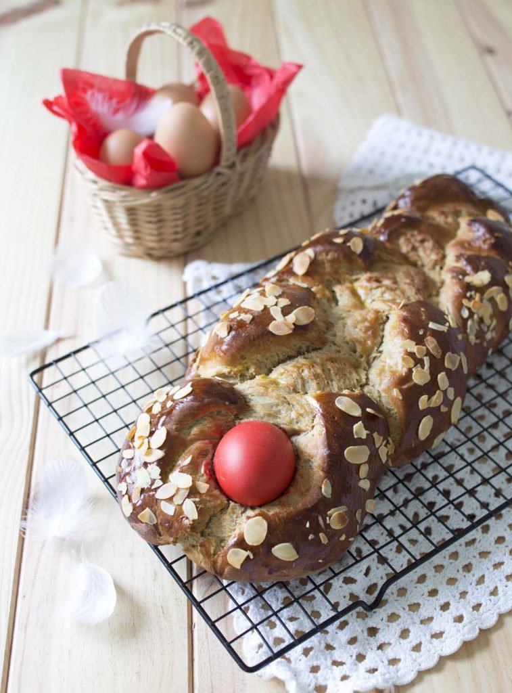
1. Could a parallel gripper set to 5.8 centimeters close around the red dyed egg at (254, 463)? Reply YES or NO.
YES
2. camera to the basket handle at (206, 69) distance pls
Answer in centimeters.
80.5 centimeters
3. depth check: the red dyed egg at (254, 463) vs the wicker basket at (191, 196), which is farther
the wicker basket
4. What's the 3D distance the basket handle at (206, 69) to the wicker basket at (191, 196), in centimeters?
9.0 centimeters
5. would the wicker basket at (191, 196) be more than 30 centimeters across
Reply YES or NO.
NO
